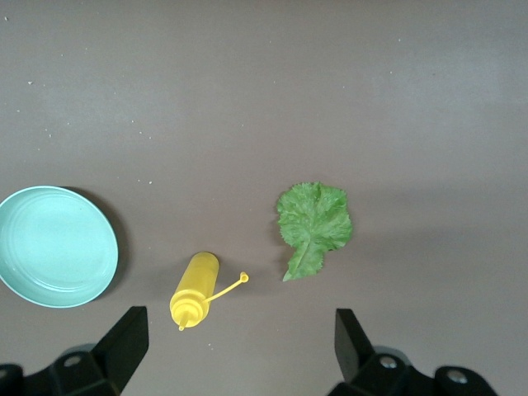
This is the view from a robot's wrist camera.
### To close the gap between the leaf and the yellow squeeze bottle at (193, 296) by moving only the yellow squeeze bottle at (193, 296), which way should the arm slide it in the image, left or right? Format: JSON
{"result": "right"}

### If the robot pushed the yellow squeeze bottle at (193, 296) sideways toward the leaf, would it push to the right or left, as seen by the camera? Format: JSON
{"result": "right"}

